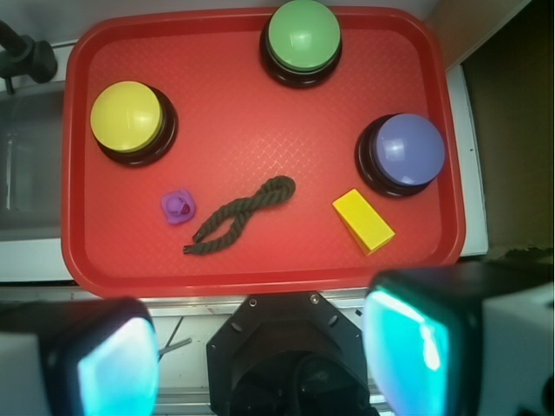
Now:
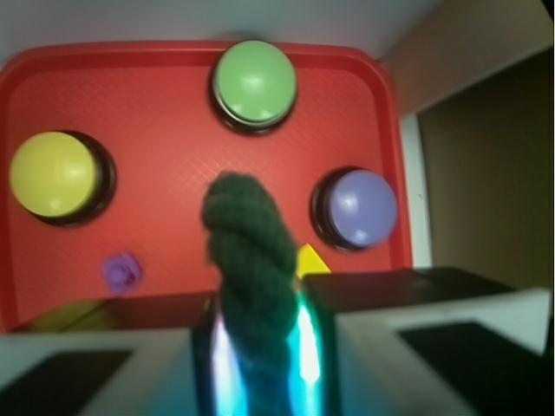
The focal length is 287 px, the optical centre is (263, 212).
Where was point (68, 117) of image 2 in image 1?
[140, 75]
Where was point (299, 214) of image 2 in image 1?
[345, 161]
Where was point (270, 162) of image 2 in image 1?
[316, 112]
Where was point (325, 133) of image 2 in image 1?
[370, 87]
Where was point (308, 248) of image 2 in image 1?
[355, 193]
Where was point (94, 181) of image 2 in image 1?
[160, 123]
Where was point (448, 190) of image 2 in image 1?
[499, 137]
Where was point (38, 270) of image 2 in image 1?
[105, 204]
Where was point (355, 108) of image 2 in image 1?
[399, 64]
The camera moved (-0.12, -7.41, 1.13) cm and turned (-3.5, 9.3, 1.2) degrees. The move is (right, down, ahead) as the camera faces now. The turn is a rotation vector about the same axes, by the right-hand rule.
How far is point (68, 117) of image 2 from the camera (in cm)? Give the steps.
Same point in image 1: (140, 75)
Lens distortion: too large to triangulate
Depth ≈ 25.6 cm
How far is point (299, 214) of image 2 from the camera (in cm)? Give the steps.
Same point in image 1: (345, 161)
Lens distortion: small
With the camera's turn undone = (345, 161) rotated by (3.5, -9.3, -1.2) degrees = (296, 143)
Shift in y = 143 − 214 = -71 px
Pixels from centre = 143 − 212 = -69 px
Depth = (focal length × move down − pixels from centre × move ahead) / shift = (287 × (-7.41) − (-69) × 1.13) / (-71) = (-2126.67 − (-77.97)) / (-71) = -2048.7 / (-71) = 28.9 cm
